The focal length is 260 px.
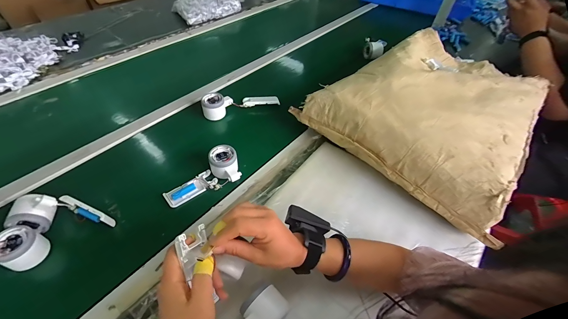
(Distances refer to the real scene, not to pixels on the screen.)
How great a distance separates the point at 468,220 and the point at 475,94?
31.4 cm

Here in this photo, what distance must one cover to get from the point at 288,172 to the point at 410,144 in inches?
10.08

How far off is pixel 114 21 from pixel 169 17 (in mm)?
210

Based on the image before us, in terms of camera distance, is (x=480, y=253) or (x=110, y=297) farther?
(x=480, y=253)

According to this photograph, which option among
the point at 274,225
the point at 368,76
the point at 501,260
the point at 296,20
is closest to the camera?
the point at 274,225

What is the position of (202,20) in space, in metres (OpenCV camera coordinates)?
(-0.332, -0.569, 1.065)

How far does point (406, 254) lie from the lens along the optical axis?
39.7 centimetres

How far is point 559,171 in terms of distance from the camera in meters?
0.926

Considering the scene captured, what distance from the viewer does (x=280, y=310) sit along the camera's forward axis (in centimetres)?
37.4

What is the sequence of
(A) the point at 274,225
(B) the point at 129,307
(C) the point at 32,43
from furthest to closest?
(C) the point at 32,43, (B) the point at 129,307, (A) the point at 274,225

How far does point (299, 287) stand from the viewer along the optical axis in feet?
1.423

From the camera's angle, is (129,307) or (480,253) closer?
(129,307)

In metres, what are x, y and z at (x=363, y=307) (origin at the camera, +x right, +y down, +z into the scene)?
(0.127, 0.235, 0.415)

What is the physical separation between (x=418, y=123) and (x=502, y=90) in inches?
12.67

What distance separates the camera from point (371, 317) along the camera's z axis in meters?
0.407

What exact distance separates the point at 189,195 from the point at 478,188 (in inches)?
21.73

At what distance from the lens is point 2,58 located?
0.735 m

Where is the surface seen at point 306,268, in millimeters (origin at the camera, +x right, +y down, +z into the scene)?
(32, 153, 365)

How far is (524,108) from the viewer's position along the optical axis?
0.655 m

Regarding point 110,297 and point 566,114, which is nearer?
point 110,297

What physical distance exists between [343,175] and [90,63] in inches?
34.04

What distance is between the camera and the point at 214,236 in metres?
0.331

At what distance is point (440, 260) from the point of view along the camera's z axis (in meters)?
0.360
